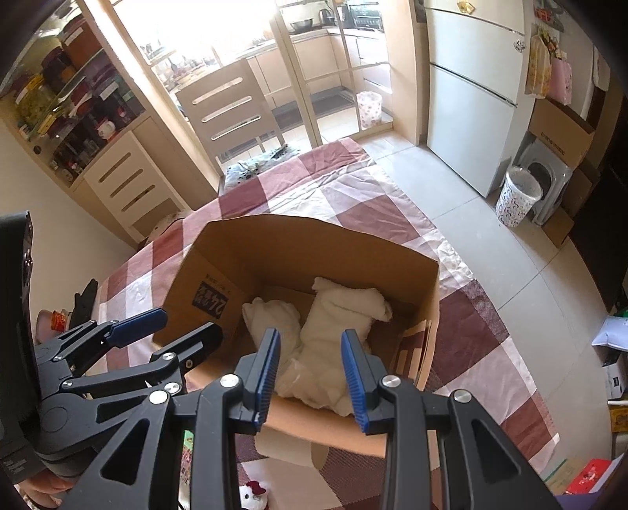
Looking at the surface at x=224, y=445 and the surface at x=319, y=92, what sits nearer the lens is the surface at x=224, y=445.
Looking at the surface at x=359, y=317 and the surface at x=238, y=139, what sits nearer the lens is the surface at x=359, y=317.
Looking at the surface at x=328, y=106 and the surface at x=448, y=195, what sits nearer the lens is the surface at x=448, y=195.
